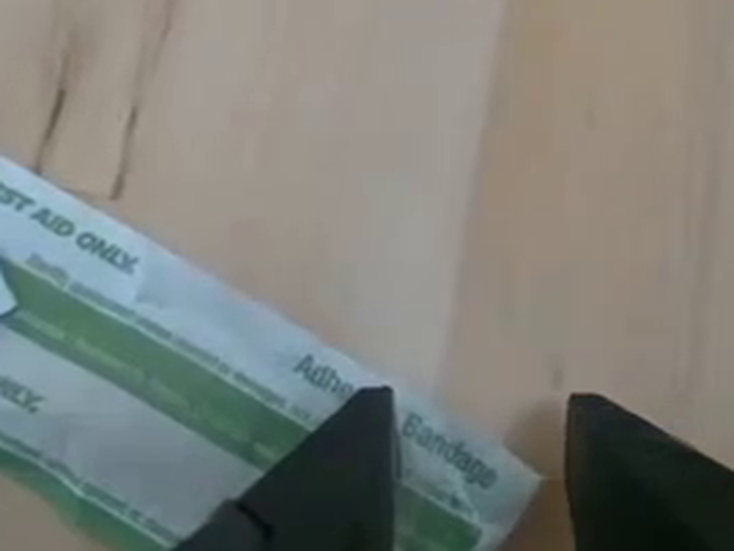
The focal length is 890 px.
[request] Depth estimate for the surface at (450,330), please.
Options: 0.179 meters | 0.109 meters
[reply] 0.109 meters
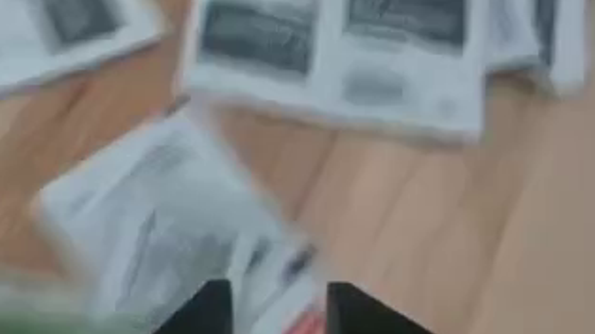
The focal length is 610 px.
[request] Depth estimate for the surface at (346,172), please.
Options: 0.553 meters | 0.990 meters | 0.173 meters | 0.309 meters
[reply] 0.173 meters
